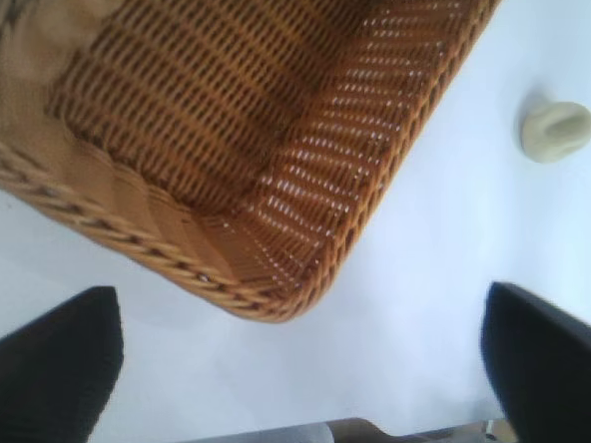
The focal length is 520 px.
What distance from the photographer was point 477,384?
19.11 inches

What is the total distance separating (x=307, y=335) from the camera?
38.0 cm

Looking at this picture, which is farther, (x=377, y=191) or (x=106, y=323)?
(x=377, y=191)

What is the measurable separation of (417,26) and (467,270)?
22.9cm

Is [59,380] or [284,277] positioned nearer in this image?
[59,380]

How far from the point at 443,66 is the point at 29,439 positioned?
0.261 m

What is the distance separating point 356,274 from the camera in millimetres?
393

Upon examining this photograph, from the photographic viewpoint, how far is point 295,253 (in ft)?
0.896

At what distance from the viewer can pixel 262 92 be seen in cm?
31.3

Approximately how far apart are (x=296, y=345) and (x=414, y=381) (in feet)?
0.426

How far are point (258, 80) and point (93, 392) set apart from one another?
9.29 inches

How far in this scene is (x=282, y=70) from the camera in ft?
1.043

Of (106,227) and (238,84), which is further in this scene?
(238,84)

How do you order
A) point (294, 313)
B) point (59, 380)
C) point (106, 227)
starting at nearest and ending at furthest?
point (59, 380) → point (106, 227) → point (294, 313)

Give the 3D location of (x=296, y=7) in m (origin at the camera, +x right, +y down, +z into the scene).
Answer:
(0.001, -0.132, 0.317)

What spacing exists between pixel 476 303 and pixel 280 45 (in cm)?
29.3

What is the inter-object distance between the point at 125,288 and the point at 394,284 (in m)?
0.209

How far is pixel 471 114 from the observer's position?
0.425 metres

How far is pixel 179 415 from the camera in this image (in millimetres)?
339

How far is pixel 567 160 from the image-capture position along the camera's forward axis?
49.6 cm

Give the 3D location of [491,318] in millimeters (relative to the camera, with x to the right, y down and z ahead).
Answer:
(45, 23, 119)

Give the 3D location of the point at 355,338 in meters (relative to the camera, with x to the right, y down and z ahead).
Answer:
(0.047, 0.091, 0.403)

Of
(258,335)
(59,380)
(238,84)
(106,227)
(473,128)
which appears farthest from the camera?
(473,128)
